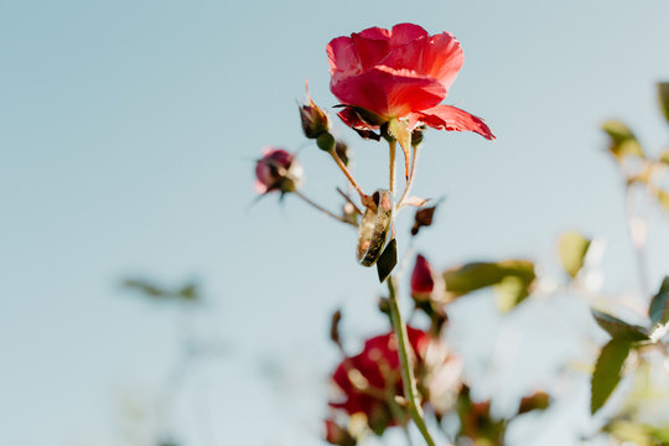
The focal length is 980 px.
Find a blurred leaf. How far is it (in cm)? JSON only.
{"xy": [489, 276], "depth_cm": 37.5}
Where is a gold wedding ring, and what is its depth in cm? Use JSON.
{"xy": [376, 228], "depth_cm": 25.3}
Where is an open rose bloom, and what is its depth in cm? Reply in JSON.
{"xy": [399, 79], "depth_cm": 26.5}
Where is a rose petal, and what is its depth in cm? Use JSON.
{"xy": [388, 91], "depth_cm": 26.9}
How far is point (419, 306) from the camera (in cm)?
34.5
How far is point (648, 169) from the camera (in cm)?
40.9
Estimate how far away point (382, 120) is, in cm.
27.8
